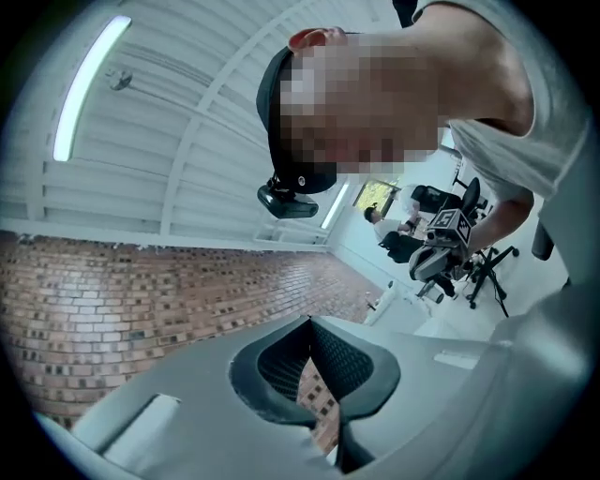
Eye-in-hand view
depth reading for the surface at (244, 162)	150.5 centimetres
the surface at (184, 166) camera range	108.6 centimetres
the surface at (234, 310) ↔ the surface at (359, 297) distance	178.2 centimetres
